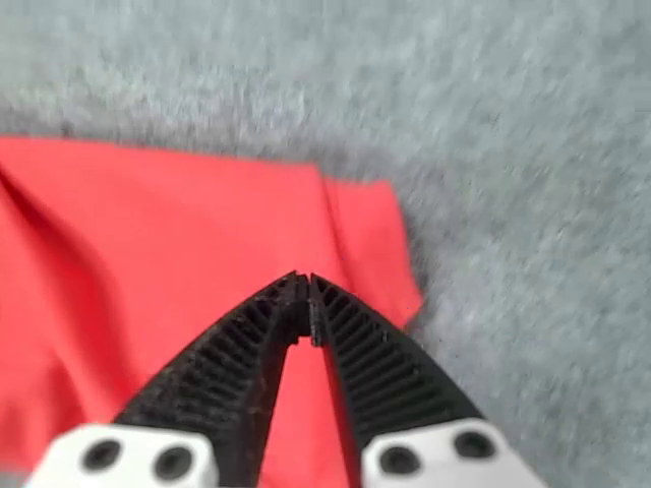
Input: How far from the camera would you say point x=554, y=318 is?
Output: about 0.196m
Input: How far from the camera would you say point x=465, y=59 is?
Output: about 0.182m
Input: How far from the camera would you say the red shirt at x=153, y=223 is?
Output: about 0.185m
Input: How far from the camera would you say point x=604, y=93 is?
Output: about 0.187m
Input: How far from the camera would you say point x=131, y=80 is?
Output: about 0.185m
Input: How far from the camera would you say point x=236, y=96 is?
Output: about 0.184m
